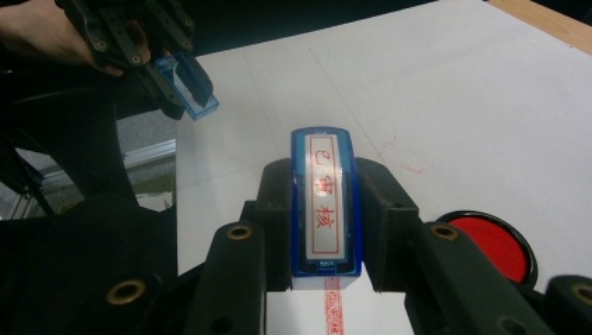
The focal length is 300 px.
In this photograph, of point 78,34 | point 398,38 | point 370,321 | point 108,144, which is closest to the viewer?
point 370,321

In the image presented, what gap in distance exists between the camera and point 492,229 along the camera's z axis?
220 millimetres

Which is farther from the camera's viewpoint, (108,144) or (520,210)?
(108,144)

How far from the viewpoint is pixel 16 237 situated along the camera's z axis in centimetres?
28.3

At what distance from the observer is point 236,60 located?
44.6 cm

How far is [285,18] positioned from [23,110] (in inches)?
16.58

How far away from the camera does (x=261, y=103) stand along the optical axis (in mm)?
372

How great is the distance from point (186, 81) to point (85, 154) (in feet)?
0.77

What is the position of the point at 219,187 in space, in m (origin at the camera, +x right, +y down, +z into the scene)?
(-0.073, 0.020, 0.293)

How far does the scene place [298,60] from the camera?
42.7 centimetres

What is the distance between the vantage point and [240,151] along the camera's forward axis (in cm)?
32.2

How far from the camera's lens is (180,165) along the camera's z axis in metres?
0.32

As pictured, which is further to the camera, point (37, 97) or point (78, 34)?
point (37, 97)

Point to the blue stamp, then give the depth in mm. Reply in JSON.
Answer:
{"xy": [324, 203], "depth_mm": 86}

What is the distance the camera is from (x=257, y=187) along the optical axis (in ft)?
0.94

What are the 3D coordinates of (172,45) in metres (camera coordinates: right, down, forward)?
(-0.098, -0.097, 0.241)

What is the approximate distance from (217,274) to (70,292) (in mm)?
269
